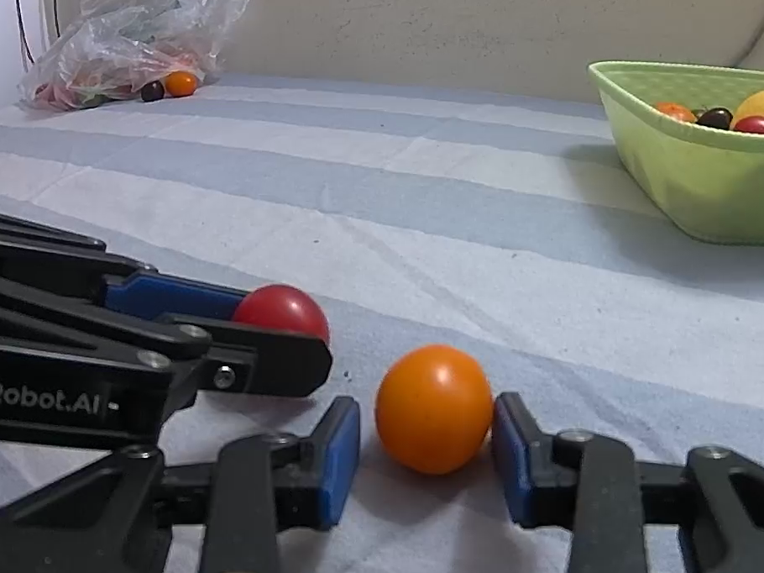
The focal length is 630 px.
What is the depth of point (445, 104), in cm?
49.3
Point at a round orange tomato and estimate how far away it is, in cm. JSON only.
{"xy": [433, 409], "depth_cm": 12.9}
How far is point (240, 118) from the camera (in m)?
0.471
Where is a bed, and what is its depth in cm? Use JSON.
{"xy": [521, 228], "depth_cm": 26.9}
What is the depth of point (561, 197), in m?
0.298
